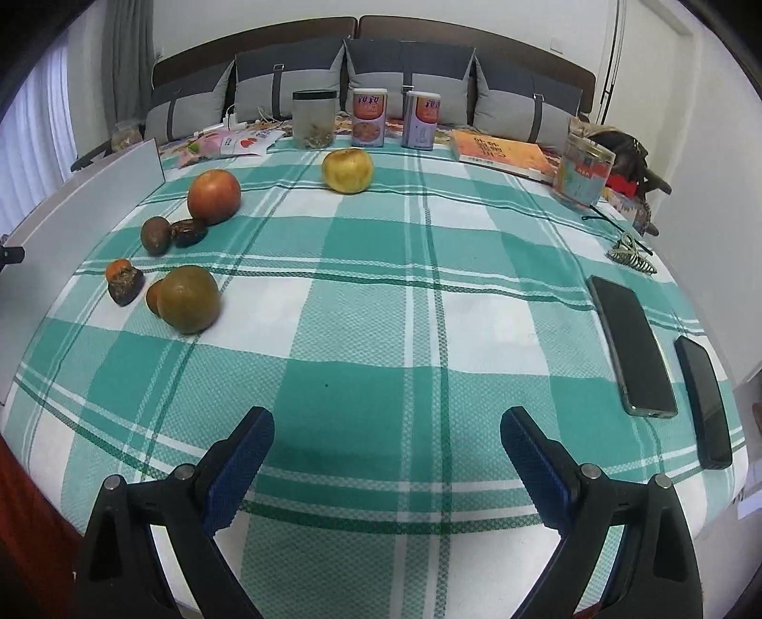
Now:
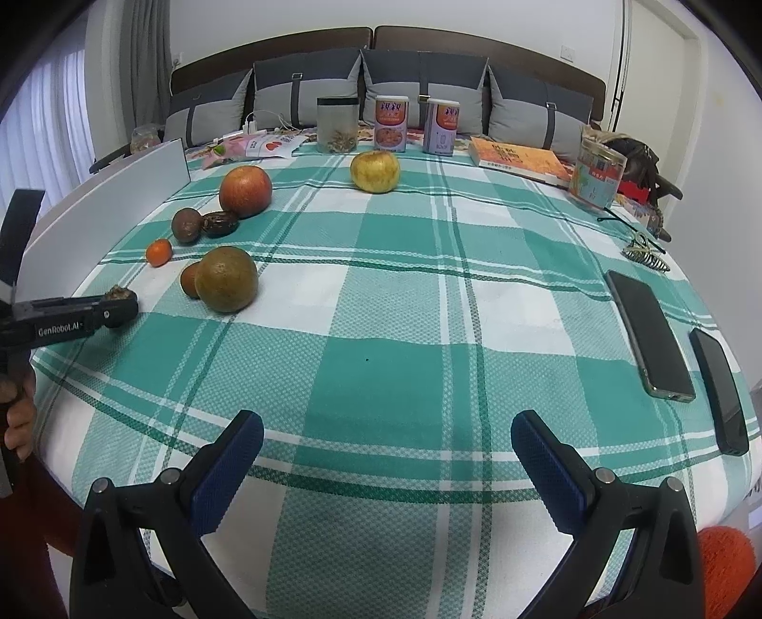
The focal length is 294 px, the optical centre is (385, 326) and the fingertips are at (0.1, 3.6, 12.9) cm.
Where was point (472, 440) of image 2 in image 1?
[432, 471]
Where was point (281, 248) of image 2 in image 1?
[246, 259]
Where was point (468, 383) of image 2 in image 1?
[431, 409]
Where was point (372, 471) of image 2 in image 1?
[330, 502]
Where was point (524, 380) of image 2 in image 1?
[491, 404]
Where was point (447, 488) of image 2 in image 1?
[404, 519]
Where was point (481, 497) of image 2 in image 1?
[439, 528]
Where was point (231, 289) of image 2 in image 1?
[190, 311]
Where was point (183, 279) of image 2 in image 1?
[148, 297]
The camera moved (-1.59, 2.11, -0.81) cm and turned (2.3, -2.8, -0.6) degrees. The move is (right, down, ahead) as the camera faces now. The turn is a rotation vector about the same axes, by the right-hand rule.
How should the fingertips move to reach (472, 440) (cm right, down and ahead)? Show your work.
In image 1: (432, 471)
Lens distortion: too large to triangulate
Depth ≈ 14.4 cm
Right of the camera ≈ 4.6 cm
Down from the camera ≈ 6.1 cm
Offset = (right, down, depth) - fingertips = (4.6, 6.1, 14.4) - (0.1, 3.6, 12.9) = (4.5, 2.5, 1.5) cm
Between the fingers? no
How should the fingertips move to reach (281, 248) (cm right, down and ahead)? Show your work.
In image 1: (246, 259)
Lens distortion: significant, but it mostly cancels in the depth
With the camera's turn undone = (246, 259) rotated by (-2.3, 2.8, 0.6) degrees = (265, 271)
Parallax in y = 271 - 248 = 23 px
Pixels from centre = 271 - 326 = -55 px
Depth = (focal length × move down - pixels from centre × move ahead) / parallax = (294 × 2.11 - (-55) × (-0.81)) / 23 = (620.34 - 44.55) / 23 = 575.79 / 23 = 25.0 cm
Right of the camera ≈ -9.6 cm
Down from the camera ≈ -7.2 cm
Offset = (right, down, depth) - fingertips = (-9.6, -7.2, 25.0) - (0.1, 3.6, 12.9) = (-9.7, -10.8, 12.1) cm
Between the fingers? no
